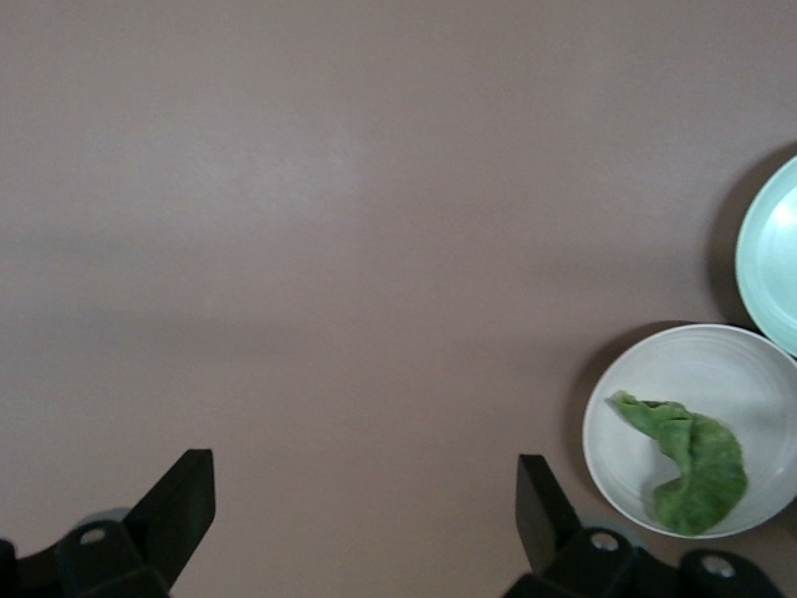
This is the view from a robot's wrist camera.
Query: Sideways move to line up with the mint-green plate @ [780, 233], please.
[A] left 333 mm [B] right 333 mm
Result: B
Query: In the gripper's frame, what is the left/right and up/down move toward the green lettuce @ [694, 501]?
[A] left 276 mm, up 159 mm [B] right 276 mm, down 159 mm [C] right 276 mm, up 159 mm [D] left 276 mm, down 159 mm
Result: B
Query: How much up-down offset separates the mint-green plate @ [780, 233] from the TCP's approach line in the tool frame?
[A] up 82 mm [B] down 82 mm
Result: A
Query: Estimate how far from the lens the green lettuce @ [694, 501] is.
[A] 460 mm [B] 214 mm
Result: A
